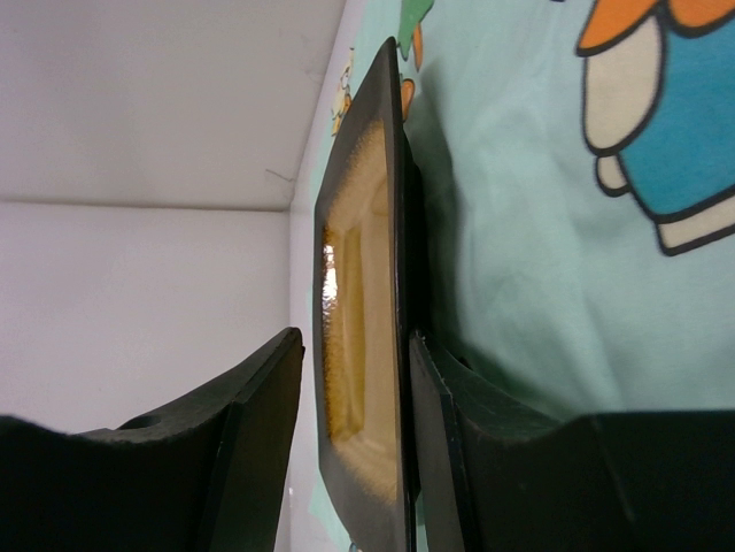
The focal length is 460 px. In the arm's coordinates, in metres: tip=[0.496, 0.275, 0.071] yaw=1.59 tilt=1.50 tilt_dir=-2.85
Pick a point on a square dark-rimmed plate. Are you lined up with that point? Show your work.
Square dark-rimmed plate: at (369, 217)
Spot straight below the gripper: (451, 343)
Error right in the image ≈ -0.033 m
Error up in the image ≈ 0.067 m
Image right, in the arm's axes = (cos(yaw), sin(yaw)) = (cos(1.59), sin(1.59)) = (-0.019, 1.000)
Image up, in the arm's axes = (-sin(yaw), cos(yaw)) = (-1.000, -0.019)
Move = error right × image right + error up × image up = -0.033 × (-0.019, 1.000) + 0.067 × (-1.000, -0.019) = (-0.066, -0.034) m
Goal = tip + move = (0.496, 0.275) + (-0.066, -0.034) = (0.430, 0.241) m
Distance to move = √((-0.066)² + (-0.034)²) = 0.074 m
Lined up (within 0.02 m)? 0.074 ≥ 0.02, so no
